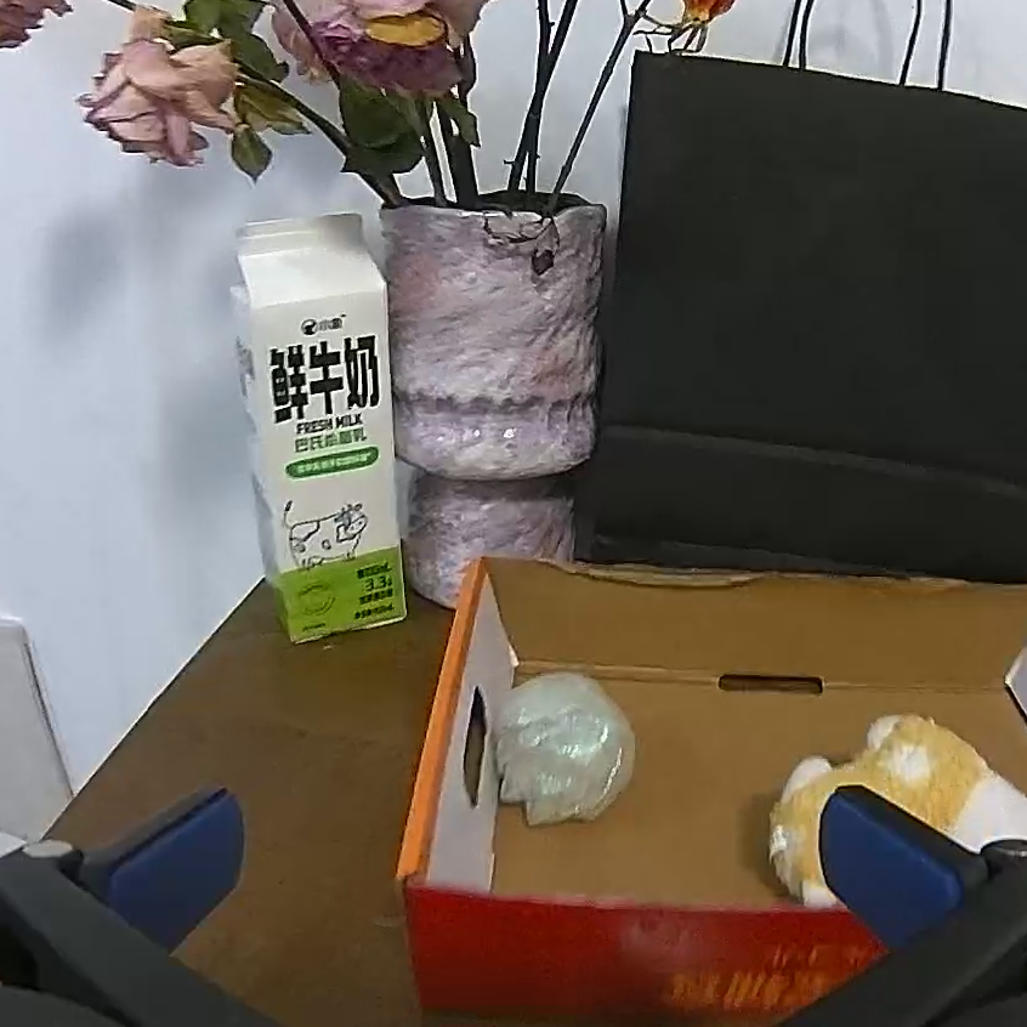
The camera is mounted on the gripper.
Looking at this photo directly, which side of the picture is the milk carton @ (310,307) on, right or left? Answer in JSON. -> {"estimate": "left"}
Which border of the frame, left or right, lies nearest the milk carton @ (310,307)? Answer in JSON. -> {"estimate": "left"}
